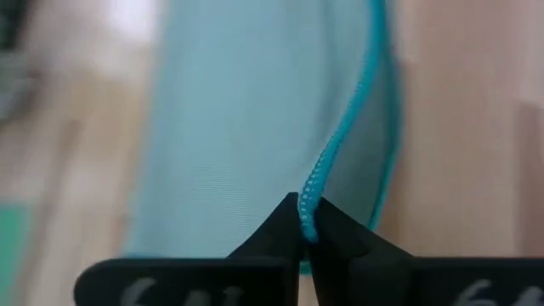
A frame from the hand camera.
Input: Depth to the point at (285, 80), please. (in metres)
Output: 0.184m.
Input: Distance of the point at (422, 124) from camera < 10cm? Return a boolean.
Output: False
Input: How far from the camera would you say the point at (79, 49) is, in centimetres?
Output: 32.7cm.
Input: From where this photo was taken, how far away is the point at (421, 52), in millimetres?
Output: 148mm.
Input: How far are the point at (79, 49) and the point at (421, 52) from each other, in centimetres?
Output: 36.9cm.
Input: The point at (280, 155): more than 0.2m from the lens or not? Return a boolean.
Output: False
